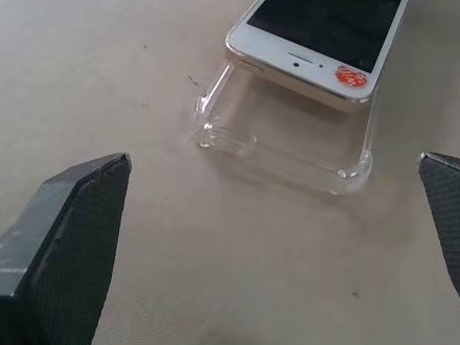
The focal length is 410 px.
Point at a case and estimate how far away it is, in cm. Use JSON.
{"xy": [315, 144], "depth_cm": 15.0}
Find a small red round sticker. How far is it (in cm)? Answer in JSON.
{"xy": [352, 78], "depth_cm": 14.8}
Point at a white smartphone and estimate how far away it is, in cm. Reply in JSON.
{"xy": [317, 32], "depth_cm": 16.4}
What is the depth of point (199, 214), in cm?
12.8
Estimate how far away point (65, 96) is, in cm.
15.2
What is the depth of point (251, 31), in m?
0.158
